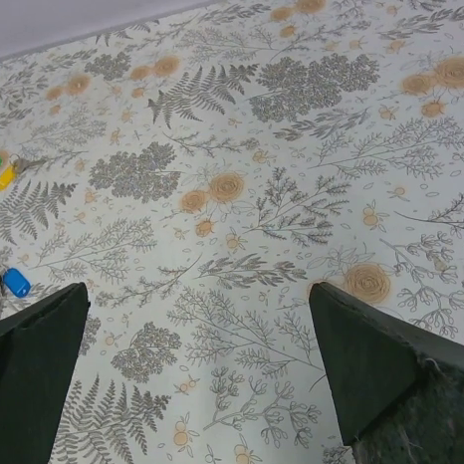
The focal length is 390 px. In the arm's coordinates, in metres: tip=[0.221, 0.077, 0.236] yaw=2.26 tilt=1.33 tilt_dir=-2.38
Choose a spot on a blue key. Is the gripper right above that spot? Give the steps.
Blue key: at (15, 281)
Going straight down, the gripper lands at: (277, 371)
Gap right in the image ~ -0.306 m
Gap up in the image ~ 0.113 m
Image right, in the arm's axes = (cos(yaw), sin(yaw)) = (cos(2.26), sin(2.26)) = (-0.636, 0.772)
Image up, in the arm's axes = (-sin(yaw), cos(yaw)) = (-0.772, -0.636)
Move = gap right * image right + gap up * image up = -0.306 * (-0.636, 0.772) + 0.113 * (-0.772, -0.636) = (0.107, -0.308) m
Target = tip + move = (0.221, 0.077) + (0.107, -0.308) = (0.328, -0.231) m
Distance to move = sqrt(0.107**2 + (-0.308)**2) = 0.326 m
Lined up (within 0.02 m)? 0.326 >= 0.02, so no
